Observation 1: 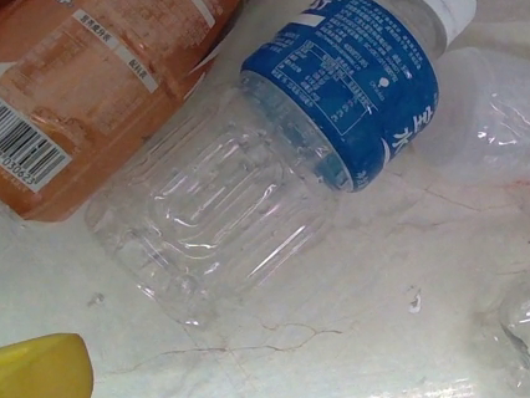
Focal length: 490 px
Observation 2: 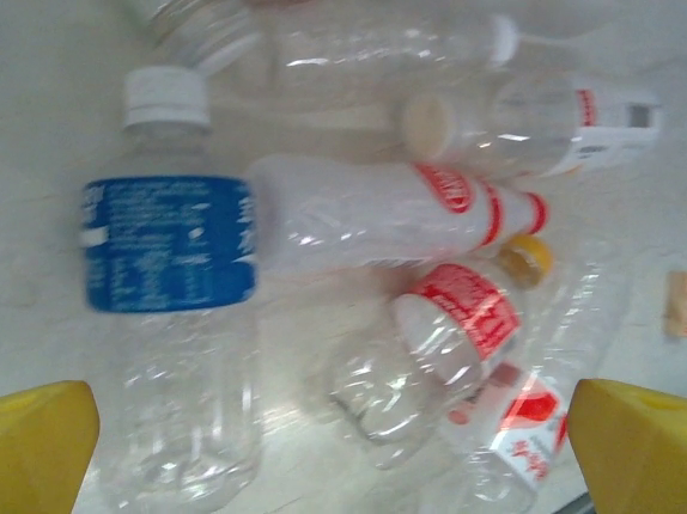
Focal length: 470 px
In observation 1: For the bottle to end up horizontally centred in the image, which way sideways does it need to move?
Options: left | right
right

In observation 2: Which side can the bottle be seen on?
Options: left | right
right

